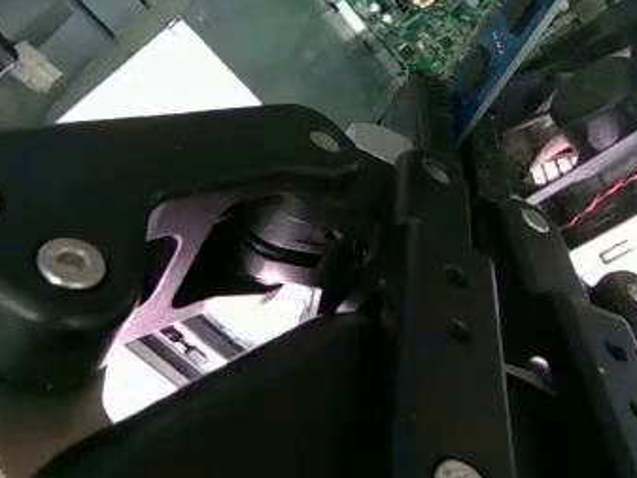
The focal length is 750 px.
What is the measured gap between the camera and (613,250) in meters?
0.24

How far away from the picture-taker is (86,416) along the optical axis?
2.99 inches

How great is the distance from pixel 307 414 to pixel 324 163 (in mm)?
43

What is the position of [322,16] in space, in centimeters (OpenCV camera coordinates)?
(0.2, -10.8, 35.6)

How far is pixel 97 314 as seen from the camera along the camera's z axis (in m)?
0.07

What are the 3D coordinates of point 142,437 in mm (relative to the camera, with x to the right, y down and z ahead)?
(-15, 17, 70)

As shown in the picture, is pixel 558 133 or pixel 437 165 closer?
pixel 437 165

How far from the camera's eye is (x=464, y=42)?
36.6cm

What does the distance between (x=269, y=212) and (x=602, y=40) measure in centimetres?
23.3

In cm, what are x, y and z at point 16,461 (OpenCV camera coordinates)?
(-2.6, 1.9, 6.9)

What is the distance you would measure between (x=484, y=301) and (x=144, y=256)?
0.04 m

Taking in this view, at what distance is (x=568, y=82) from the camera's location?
0.952 feet

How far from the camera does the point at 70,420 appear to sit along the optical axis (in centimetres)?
7.5

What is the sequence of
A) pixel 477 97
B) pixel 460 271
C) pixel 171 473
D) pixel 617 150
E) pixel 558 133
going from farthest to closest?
pixel 558 133
pixel 617 150
pixel 477 97
pixel 460 271
pixel 171 473

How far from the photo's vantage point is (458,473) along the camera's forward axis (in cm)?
6.9

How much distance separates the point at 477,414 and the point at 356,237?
4.3cm

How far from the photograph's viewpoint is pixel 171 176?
3.69 inches

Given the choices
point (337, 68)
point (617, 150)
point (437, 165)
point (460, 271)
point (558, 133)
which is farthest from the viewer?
point (337, 68)

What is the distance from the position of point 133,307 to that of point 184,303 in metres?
0.03

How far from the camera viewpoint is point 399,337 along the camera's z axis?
3.26 inches

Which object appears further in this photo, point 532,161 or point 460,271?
point 532,161

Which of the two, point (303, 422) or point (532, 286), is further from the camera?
point (532, 286)

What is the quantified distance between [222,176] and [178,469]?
1.61 inches
